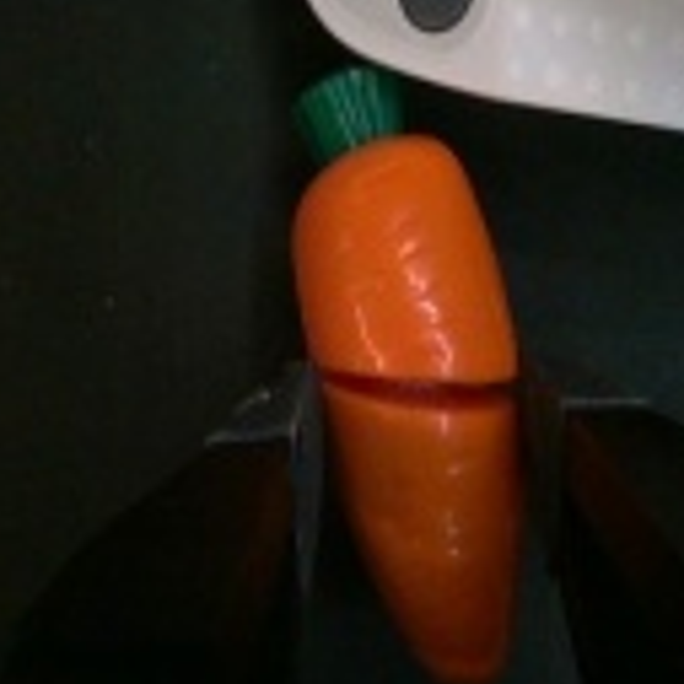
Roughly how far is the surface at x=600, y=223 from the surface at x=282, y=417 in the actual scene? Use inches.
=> Around 3.5 inches.
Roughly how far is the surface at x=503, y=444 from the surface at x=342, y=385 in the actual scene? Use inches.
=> Around 1.1 inches.
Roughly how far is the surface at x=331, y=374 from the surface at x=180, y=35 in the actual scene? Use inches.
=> Around 2.8 inches.
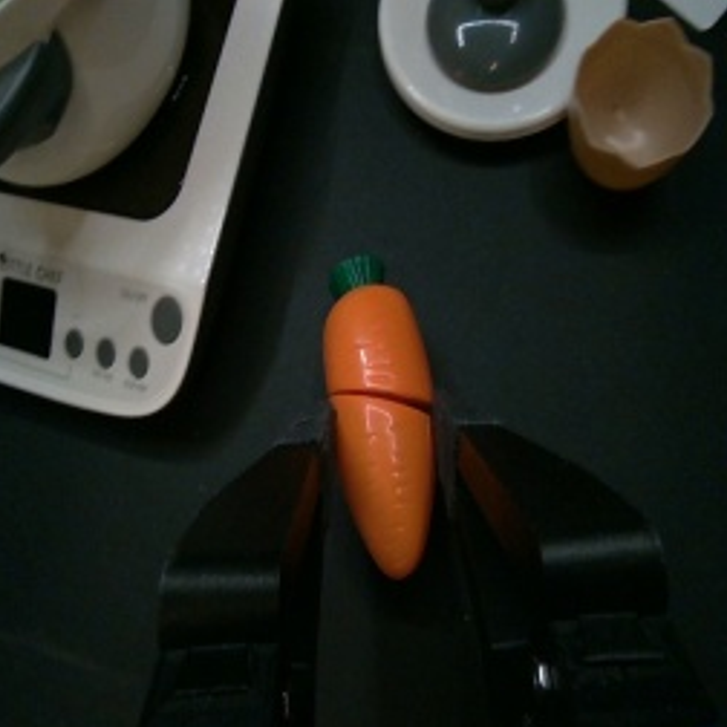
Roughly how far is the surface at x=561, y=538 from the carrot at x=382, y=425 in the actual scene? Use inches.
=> Around 2.5 inches.
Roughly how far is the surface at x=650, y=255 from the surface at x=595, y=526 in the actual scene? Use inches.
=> Around 4.7 inches.
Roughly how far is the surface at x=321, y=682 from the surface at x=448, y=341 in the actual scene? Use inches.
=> Around 4.0 inches.
